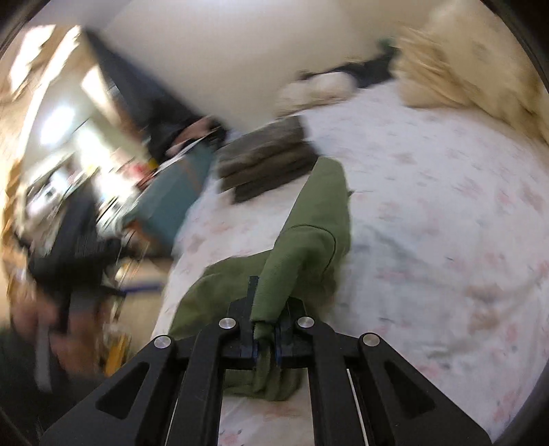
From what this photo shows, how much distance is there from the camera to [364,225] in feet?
1.06

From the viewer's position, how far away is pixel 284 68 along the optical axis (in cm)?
123.8

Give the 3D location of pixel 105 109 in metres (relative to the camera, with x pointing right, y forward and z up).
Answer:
(-1.130, 0.976, 0.829)

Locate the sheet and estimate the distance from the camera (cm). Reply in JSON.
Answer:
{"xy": [446, 223], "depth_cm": 22.3}

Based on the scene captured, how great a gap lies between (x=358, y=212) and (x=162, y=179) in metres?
0.68

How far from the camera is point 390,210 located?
0.31 metres

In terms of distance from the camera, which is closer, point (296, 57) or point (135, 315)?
point (296, 57)

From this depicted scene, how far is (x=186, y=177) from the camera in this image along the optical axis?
880 mm

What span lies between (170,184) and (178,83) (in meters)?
1.06

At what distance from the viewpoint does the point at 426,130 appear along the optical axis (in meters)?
0.37

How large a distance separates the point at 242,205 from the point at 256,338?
0.56m

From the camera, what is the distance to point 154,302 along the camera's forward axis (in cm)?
147.2

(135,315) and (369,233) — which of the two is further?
(135,315)

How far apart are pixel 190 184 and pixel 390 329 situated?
0.91m

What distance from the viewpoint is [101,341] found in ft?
3.36

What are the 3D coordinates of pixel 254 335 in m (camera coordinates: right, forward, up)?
(-0.005, 0.072, -0.040)

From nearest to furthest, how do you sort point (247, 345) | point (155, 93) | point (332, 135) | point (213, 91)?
1. point (247, 345)
2. point (332, 135)
3. point (155, 93)
4. point (213, 91)

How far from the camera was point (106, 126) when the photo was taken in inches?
78.00

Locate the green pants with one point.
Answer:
(309, 240)
